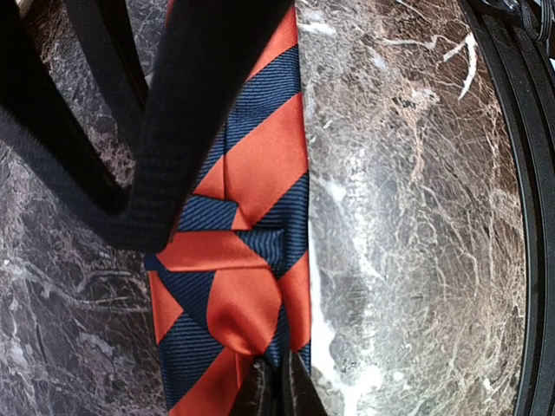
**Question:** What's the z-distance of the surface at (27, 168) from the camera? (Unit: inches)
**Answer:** 4 inches.

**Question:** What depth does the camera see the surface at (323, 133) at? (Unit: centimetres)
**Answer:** 11 centimetres.

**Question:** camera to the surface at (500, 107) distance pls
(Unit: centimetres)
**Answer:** 12 centimetres.

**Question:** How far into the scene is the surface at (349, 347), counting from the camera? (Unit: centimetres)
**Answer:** 10 centimetres.

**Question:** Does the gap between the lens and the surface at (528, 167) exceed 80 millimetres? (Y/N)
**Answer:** Y.

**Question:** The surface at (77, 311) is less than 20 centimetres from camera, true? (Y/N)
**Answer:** Y.

